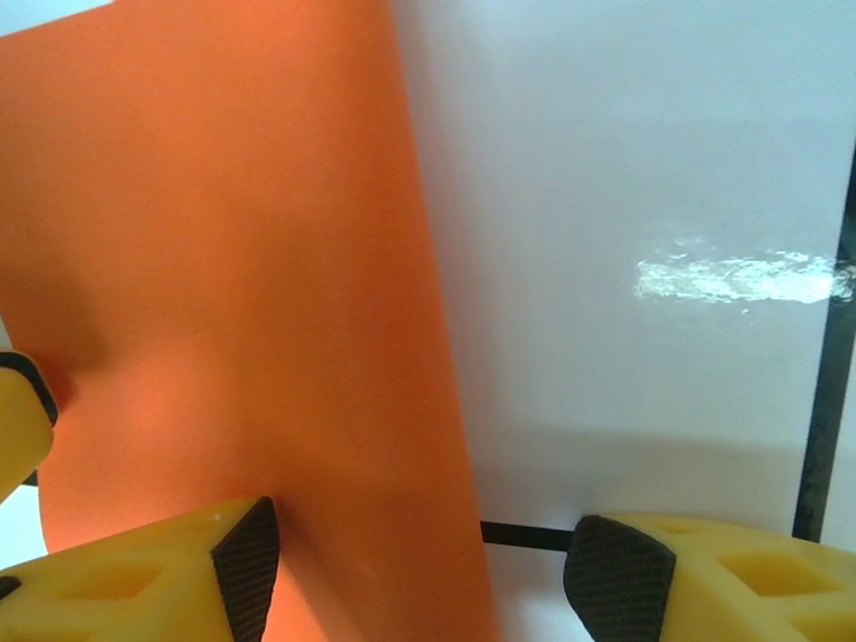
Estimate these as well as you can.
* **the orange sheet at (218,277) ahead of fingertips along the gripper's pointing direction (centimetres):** 1.0
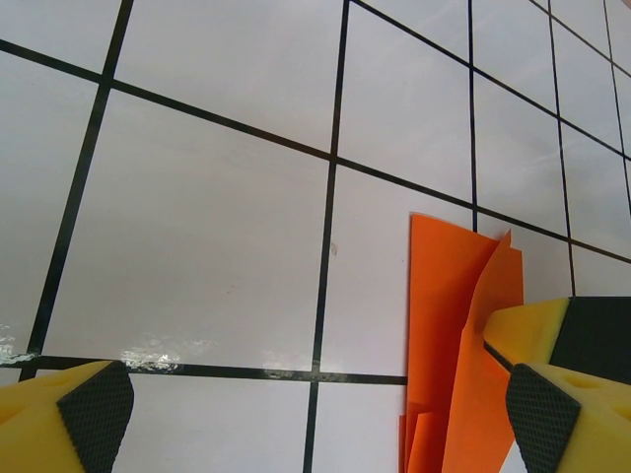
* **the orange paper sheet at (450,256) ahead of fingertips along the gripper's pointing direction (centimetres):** 11.9
